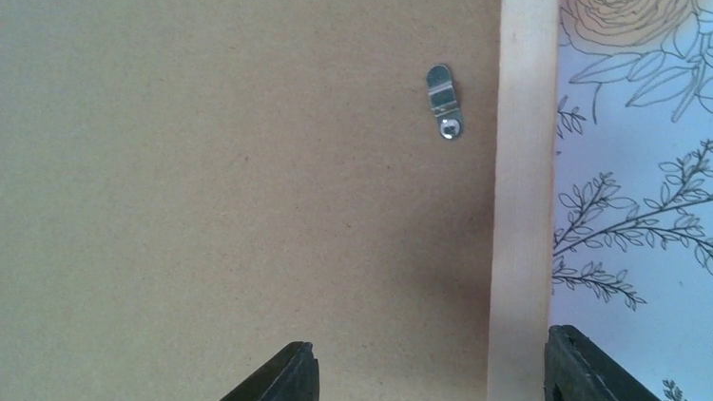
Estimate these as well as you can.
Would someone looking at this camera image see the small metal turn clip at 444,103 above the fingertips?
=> Yes.
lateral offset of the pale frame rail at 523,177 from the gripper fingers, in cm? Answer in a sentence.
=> To line the gripper up with the pale frame rail at 523,177, it needs to move 2.8 centimetres to the right.
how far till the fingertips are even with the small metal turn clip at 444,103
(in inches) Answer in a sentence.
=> The axial distance from the jaws to the small metal turn clip at 444,103 is 2.3 inches.
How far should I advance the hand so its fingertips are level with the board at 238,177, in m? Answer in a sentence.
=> Along the gripper's pointing direction, the board at 238,177 lies ahead of the fingertips by 0.081 metres.
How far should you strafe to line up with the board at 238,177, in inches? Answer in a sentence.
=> I need to move sideways to line up with the board at 238,177, and the move is 2.8 inches to the left.
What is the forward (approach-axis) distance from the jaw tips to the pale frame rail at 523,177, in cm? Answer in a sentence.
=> Measured along the approach axis, the fingertips are short of the pale frame rail at 523,177 by 3.0 centimetres.
